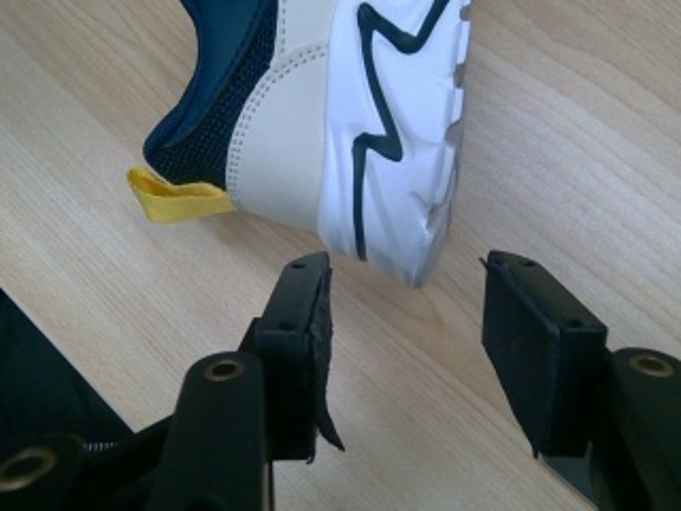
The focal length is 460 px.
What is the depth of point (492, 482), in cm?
17.9
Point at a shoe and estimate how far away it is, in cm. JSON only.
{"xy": [311, 122], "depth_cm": 12.8}
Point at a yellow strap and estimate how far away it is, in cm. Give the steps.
Position in the image: (173, 203)
Endpoints: (133, 190), (219, 212)
Span in the image = √((219 − 133)² + (212 − 190)²) = 89 px
Physical span ≈ 2.9 cm
Depth = focal length × physical span ÷ span in the image = 460 × 2.9 ÷ 89 = 15.0 cm
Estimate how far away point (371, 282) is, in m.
0.19
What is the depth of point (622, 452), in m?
0.06
